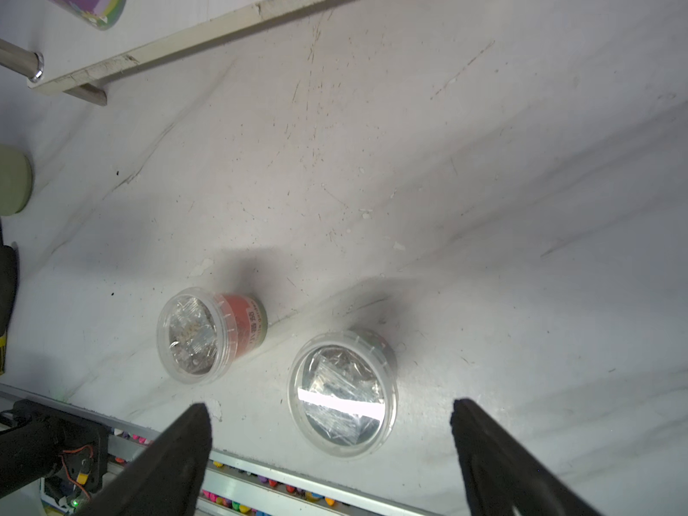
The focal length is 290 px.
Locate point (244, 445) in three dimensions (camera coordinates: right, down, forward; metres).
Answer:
(-0.096, 0.165, 0.273)

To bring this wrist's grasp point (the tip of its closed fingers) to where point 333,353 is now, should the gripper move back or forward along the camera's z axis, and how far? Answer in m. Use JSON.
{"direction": "forward", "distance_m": 0.085}

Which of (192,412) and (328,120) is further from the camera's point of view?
(328,120)

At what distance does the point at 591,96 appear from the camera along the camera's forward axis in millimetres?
193

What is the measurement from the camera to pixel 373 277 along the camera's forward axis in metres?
0.237

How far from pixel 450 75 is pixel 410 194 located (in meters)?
0.087

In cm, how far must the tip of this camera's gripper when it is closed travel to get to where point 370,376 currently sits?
8.3

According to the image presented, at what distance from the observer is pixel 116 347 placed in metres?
0.336

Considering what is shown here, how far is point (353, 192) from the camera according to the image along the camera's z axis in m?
0.244

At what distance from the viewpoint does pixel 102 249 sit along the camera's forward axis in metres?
0.350

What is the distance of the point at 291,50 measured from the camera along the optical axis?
26.6 centimetres

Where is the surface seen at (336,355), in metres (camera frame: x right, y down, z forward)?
(-0.006, 0.056, 0.181)

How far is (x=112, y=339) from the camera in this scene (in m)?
0.339

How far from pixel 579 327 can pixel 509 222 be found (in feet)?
0.244

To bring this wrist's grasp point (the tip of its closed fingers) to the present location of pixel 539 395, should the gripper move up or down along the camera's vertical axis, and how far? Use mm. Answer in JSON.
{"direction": "down", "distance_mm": 36}

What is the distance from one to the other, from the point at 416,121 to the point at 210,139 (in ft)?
0.688

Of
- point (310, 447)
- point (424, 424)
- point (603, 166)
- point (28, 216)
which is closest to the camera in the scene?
point (603, 166)

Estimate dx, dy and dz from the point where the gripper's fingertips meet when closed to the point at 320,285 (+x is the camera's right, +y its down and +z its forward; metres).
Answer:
(-0.017, -0.027, 0.155)

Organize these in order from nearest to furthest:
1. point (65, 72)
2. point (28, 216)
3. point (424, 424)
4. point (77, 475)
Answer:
point (424, 424) → point (65, 72) → point (77, 475) → point (28, 216)

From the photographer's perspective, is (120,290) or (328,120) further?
(120,290)

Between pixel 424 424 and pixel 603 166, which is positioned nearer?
pixel 603 166

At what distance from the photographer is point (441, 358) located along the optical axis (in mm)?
219

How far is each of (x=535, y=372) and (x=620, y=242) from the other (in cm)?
9.2

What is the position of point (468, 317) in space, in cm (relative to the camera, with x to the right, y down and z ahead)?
(8.9, 3.9, 21.4)

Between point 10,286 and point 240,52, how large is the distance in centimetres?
47.6

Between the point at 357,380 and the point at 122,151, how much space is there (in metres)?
0.381

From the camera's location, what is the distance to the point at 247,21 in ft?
0.712
